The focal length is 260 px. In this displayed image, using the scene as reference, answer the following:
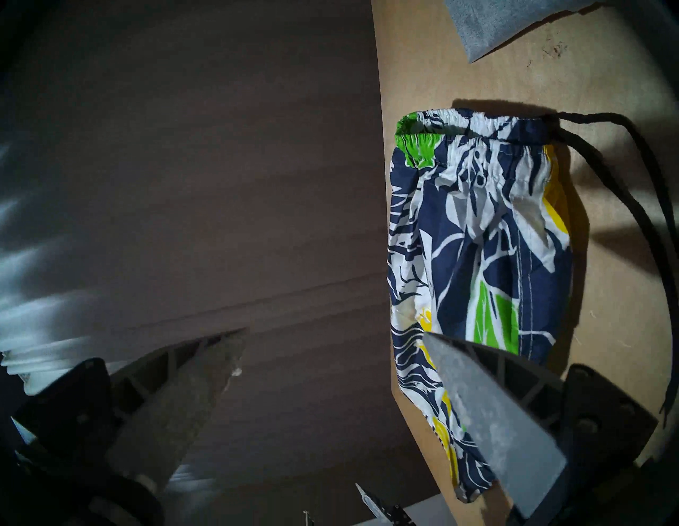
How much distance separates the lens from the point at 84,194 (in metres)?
0.72

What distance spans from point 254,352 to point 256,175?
0.80 metres

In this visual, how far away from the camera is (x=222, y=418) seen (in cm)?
134.5

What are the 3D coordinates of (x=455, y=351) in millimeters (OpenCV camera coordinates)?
(40, 31, 84)

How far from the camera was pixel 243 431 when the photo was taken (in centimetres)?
142.9

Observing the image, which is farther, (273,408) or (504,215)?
(273,408)

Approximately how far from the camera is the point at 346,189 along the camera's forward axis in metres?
0.93

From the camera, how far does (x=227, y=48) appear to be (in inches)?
25.31

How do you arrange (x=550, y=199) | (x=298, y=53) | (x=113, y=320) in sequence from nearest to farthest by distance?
1. (x=550, y=199)
2. (x=298, y=53)
3. (x=113, y=320)

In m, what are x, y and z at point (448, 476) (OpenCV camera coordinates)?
(0.219, 0.418, 0.430)

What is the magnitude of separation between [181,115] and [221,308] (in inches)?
28.33

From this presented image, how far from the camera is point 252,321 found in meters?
1.10

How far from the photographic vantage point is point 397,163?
25.1 cm

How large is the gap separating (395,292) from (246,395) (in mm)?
1301

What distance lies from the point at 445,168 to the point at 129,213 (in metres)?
1.00

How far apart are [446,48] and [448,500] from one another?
29.69 inches

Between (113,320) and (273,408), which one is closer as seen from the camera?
(113,320)

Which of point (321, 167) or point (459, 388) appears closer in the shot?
point (459, 388)

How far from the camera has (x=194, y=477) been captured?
1613 mm

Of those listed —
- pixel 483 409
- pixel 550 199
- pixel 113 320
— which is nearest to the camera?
pixel 483 409

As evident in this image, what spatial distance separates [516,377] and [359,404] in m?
1.70

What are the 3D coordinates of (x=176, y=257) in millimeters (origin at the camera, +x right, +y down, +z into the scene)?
(-585, -13, 905)

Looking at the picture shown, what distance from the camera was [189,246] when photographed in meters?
0.90
